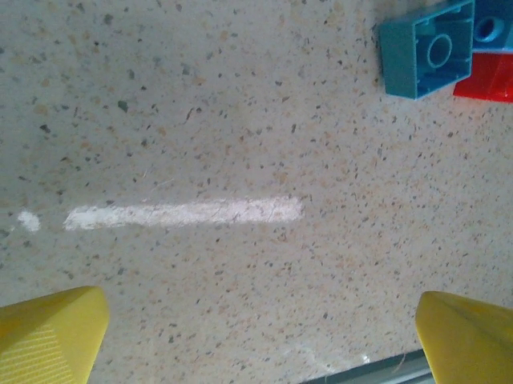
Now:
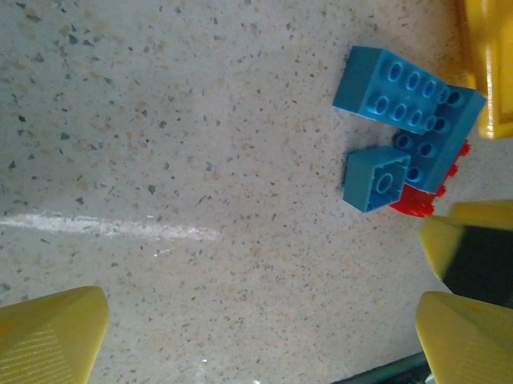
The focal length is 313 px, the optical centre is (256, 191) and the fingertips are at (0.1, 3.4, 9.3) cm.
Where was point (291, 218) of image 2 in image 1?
[319, 130]
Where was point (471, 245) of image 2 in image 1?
out of view
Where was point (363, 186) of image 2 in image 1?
[406, 61]
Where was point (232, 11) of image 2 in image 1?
out of view
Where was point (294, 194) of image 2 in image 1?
[314, 94]
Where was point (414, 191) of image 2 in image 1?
[495, 60]
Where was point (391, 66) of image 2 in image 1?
out of view
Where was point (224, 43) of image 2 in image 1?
out of view
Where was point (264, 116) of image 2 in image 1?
out of view
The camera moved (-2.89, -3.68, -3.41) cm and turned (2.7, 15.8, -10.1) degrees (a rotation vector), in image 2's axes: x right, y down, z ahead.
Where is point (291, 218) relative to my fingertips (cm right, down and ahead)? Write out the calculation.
In image 1: (319, 130)
Lens distortion: small
Corrected for the turn = (319, 130) rotated by (-2.7, -15.8, 10.1) degrees = (240, 150)
Disparity in y = 150 - 218 = -68 px
Pixels from centre = 150 - 191 = -41 px
Depth = (focal length × move down - pixels from centre × move ahead) / disparity = (313 × (-3.68) - (-41) × (-3.41)) / (-68) = (-1151.84 - 139.81) / (-68) = -1291.65 / (-68) = 19.0 cm
Right of the camera = (x - centre x) × depth / focal length = (291 - 256) × 19.0 / 313 = 2.1 cm
Down from the camera = (y - centre y) × depth / focal length = (218 - 191) × 19.0 / 313 = 1.6 cm
Offset = (right, down, depth) - fingertips = (2.1, 1.6, 19.0) - (0.1, 3.4, 9.3) = (2.0, -1.8, 9.7) cm
Between the fingers? no
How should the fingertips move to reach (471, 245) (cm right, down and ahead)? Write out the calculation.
In image 1: out of view, so can't triangulate
Depth by eye ≈ 16.6 cm
Right of the camera ≈ 11.6 cm
Down from the camera ≈ 2.9 cm
Offset = (right, down, depth) - fingertips = (11.6, 2.9, 16.6) - (0.1, 3.4, 9.3) = (11.5, -0.5, 7.3) cm
Between the fingers? no
